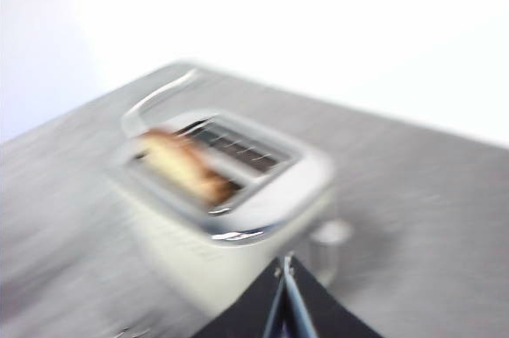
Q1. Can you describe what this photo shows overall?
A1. A cream toaster with a silver-coloured top stands on a grey surface, with a slice of bread in one of its slots. The dark tip of a gripper reaches in from the bottom edge, and the background is bright white. The picture is quite blurry.

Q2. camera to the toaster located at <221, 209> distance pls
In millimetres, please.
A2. roughly 371mm

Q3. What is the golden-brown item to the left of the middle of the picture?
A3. A slice of bread

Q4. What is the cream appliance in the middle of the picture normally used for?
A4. Toasting bread

